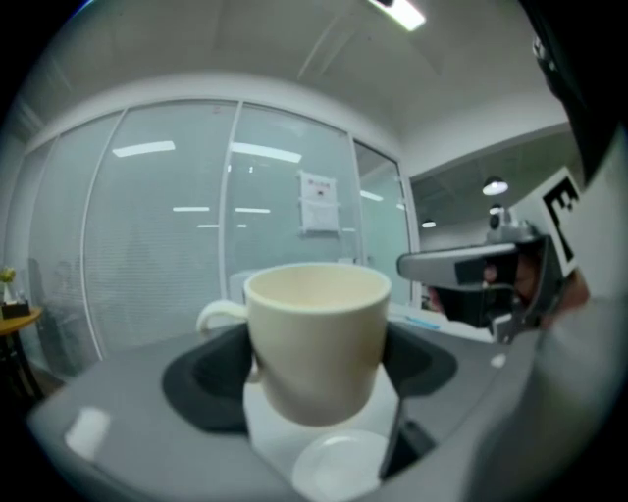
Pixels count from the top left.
[INFO] the cup at (319, 333) depth (centimeters): 4.7
[INFO] closer to camera (the point at (437, 190) vs the point at (350, 226)): point at (350, 226)
[INFO] depth margin the point at (336, 216) over the point at (347, 259) (centimeters): 19.6
[INFO] the point at (222, 176) distance from viewpoint (centimeters): 77.7
[INFO] the point at (278, 146) z-depth (centimeters): 95.7
[INFO] the point at (289, 233) distance to camera (centimeters): 96.5
